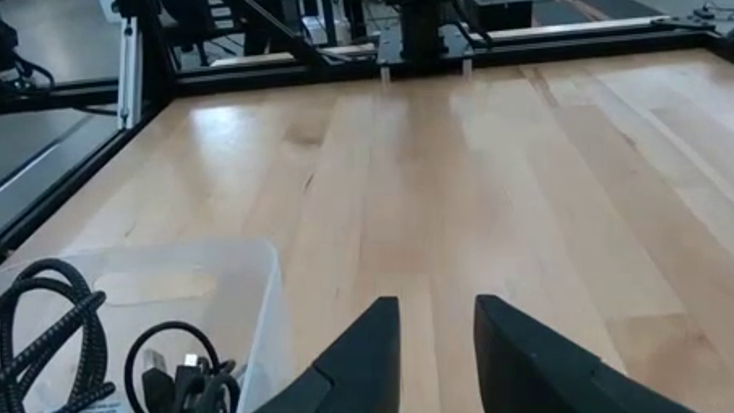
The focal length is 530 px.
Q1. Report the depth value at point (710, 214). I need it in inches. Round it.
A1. It's roughly 13 in from the lens.

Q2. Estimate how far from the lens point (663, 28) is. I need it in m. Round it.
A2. Depth: 0.69 m.

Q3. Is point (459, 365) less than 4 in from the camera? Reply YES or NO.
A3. NO

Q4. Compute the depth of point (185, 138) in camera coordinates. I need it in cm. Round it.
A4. About 60 cm.

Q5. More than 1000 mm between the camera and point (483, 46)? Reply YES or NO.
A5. NO

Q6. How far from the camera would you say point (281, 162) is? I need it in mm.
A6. Point (281, 162) sits about 506 mm away.

